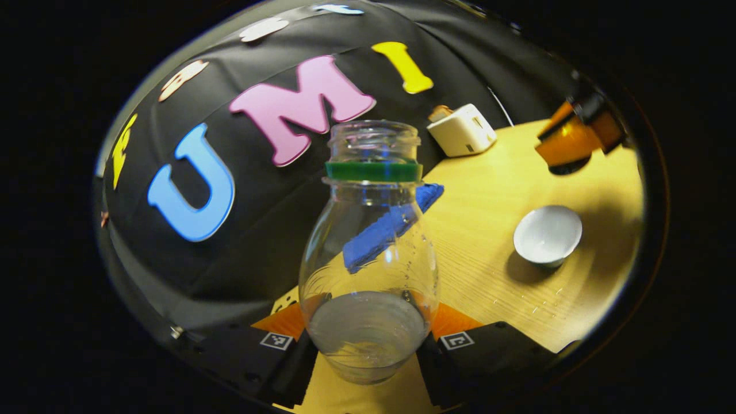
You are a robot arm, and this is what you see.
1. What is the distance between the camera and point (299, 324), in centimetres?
7.9 centimeters
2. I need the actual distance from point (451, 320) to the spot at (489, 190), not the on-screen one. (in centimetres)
36.9 centimeters
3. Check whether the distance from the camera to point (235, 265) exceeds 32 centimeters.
yes
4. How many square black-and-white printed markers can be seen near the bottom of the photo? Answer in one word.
Two
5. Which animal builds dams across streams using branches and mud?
Beavers build dams across streams using branches and mud.
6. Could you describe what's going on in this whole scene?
A clear plastic bottle with a green ring around its neck is right in front of a gripper, seen through a round wide-angle view. Behind it are a black cloth with colourful letters, including a blue U, a pink M and a yellow I, and a light wooden surface. A small white bowl, a white box-like object and an orange and black object are on the right.
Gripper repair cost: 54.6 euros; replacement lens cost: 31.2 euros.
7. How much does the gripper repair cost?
54.6 euros
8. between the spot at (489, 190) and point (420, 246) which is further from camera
the spot at (489, 190)
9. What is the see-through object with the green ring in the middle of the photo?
It is a clear plastic bottle without a cap.
